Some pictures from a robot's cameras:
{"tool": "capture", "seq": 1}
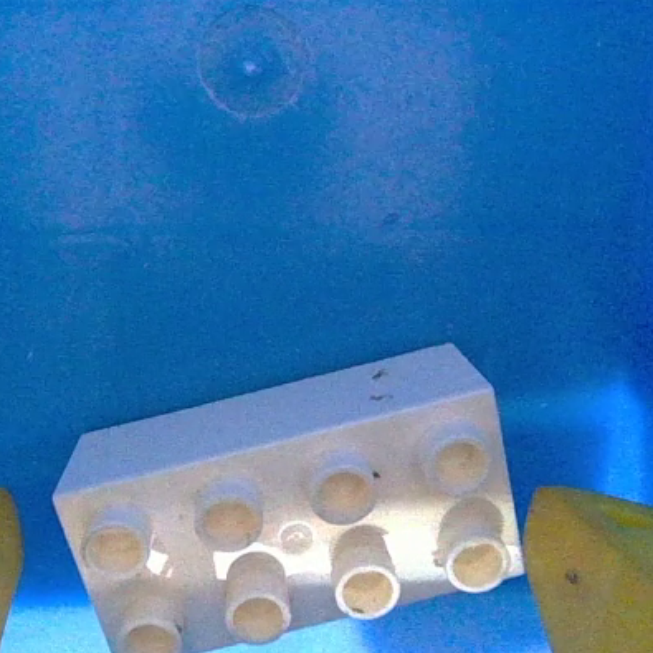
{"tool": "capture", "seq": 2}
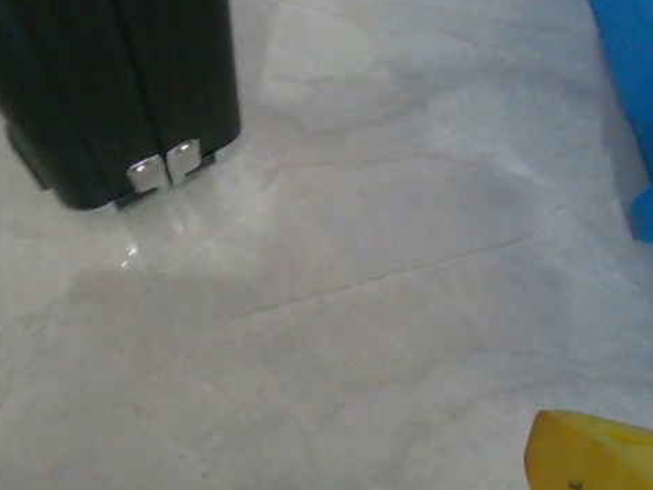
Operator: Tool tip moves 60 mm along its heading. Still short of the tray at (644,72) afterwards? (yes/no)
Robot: Yes.
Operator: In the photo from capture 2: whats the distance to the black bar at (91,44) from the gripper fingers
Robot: Something like 90 mm.
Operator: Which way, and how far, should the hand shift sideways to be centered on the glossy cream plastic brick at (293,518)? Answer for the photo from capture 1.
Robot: 3 mm to the right, roughly.
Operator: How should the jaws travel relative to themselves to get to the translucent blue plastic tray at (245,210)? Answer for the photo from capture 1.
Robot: Estimate: 4 mm to the left, 38 mm up and 26 mm forward.
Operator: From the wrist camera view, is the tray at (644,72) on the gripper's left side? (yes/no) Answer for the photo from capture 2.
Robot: No.
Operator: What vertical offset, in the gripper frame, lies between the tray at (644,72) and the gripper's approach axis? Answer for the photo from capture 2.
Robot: About 44 mm up.
